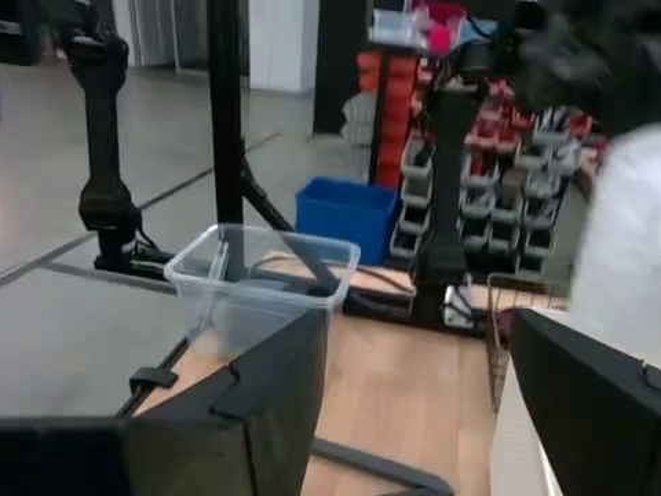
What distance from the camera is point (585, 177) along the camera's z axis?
7.341ft

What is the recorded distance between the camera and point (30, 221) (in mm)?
3312

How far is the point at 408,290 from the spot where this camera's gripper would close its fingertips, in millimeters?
816

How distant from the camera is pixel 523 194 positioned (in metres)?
2.361

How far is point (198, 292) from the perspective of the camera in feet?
2.095

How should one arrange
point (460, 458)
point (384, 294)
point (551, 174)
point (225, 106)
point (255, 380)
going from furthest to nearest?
point (551, 174), point (384, 294), point (225, 106), point (460, 458), point (255, 380)

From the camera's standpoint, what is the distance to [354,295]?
833 millimetres

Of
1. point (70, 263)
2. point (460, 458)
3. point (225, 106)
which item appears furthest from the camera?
point (70, 263)

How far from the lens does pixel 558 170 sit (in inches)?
86.23

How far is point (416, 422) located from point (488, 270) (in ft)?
6.868

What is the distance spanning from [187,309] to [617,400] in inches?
25.88

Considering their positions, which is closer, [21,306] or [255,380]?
[255,380]

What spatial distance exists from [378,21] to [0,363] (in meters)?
3.042

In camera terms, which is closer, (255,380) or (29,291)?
(255,380)

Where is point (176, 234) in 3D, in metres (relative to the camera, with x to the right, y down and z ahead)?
(-1.086, -0.093, 3.286)

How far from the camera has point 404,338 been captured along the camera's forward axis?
77.5 centimetres

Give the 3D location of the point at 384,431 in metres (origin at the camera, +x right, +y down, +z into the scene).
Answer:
(0.074, 0.248, 0.591)

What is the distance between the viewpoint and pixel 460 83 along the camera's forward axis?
669 millimetres

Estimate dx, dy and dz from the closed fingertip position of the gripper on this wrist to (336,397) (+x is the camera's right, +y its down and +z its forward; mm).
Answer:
(-11, 199, 539)

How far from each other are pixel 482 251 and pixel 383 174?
97.2 cm

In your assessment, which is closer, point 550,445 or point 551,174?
point 550,445

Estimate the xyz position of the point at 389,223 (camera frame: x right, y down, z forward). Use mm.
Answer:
(355, -144, 2634)

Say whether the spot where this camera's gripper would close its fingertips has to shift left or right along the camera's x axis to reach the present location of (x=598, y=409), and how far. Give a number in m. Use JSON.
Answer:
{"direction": "right", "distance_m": 0.022}

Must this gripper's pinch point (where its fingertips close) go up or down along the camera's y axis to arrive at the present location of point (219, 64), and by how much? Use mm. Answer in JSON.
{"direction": "up", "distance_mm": 291}

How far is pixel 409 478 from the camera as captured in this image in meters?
0.516

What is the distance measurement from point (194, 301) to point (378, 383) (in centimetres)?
29.7

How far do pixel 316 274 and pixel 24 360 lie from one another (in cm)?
187.0
